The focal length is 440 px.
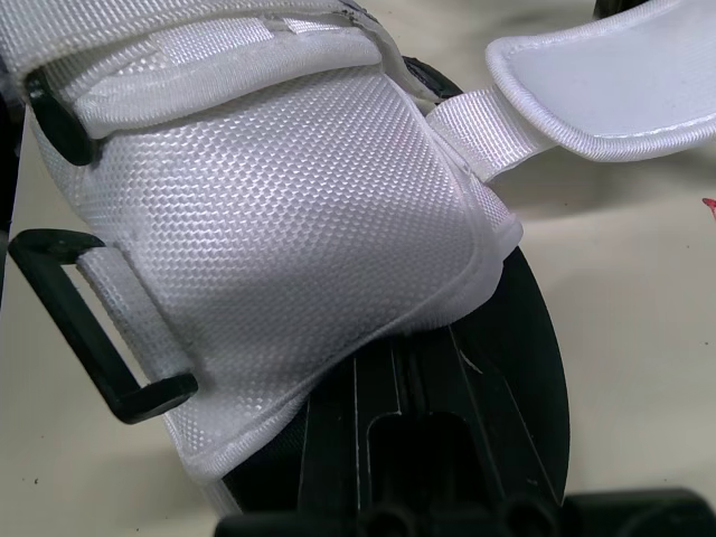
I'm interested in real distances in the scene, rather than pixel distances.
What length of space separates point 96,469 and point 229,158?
0.100 m

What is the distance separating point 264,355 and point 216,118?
0.040 metres

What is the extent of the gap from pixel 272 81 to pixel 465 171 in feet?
0.144

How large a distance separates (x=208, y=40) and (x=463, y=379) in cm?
6.8

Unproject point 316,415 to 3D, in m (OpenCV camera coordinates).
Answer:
(-0.006, 0.021, 0.062)

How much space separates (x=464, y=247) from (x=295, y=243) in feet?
0.100

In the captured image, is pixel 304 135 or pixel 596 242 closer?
pixel 304 135

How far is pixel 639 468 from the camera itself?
130mm

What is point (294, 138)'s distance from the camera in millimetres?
74

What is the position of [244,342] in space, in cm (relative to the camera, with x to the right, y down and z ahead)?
(-1.8, 1.2, 7.0)

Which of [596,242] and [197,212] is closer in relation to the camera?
[197,212]

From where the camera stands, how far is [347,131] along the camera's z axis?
0.078m

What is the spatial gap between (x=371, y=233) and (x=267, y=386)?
30 mm

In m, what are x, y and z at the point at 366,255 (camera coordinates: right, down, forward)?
(0.001, -0.002, 0.071)

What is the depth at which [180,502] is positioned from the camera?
0.117 m

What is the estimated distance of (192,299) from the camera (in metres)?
0.069

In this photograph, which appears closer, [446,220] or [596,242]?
[446,220]

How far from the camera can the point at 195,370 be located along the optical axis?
70 mm

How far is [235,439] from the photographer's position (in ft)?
0.229

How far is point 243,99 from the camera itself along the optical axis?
0.073 m

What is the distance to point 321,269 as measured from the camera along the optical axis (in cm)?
6.9
